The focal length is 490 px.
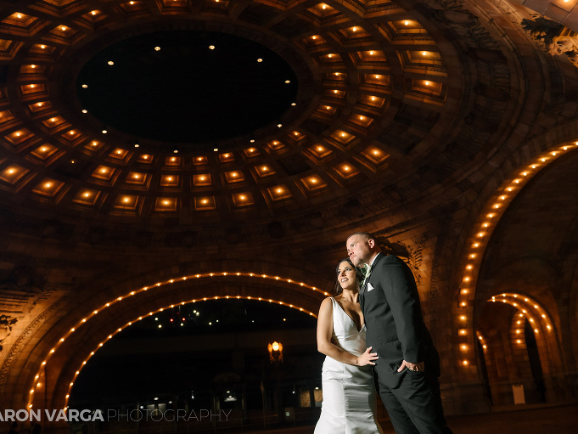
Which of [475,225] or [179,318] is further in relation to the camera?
[179,318]

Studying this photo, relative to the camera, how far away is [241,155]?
68.0 feet

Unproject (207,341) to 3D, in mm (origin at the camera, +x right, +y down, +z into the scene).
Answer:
(-5318, 8145, 32221)

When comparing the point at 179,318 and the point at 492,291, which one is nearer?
the point at 492,291

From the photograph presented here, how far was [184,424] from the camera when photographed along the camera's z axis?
26707 mm

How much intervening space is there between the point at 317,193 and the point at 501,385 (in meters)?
14.5

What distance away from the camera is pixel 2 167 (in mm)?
18926

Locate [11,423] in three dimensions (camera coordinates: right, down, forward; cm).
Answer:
(-1121, 833, 1999)

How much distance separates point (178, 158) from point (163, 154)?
76cm

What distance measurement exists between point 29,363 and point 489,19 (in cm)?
2126

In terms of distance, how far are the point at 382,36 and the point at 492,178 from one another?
719 centimetres

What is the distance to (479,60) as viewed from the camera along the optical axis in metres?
13.4

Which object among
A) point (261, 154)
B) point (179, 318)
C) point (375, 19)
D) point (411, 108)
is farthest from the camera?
point (179, 318)

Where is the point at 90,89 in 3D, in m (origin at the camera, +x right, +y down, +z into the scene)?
(-6.44, -4.13, 16.02)

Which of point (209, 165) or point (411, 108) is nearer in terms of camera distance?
point (411, 108)

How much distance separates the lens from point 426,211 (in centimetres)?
2050

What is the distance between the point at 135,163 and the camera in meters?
20.5

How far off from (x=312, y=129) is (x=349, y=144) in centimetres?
180

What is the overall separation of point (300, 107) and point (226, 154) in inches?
167

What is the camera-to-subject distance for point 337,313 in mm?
5173

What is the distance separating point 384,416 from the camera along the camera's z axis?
2229 cm

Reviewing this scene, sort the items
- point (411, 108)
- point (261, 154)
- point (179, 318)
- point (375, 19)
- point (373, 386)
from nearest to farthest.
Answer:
point (373, 386), point (375, 19), point (411, 108), point (261, 154), point (179, 318)

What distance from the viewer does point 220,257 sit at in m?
23.6
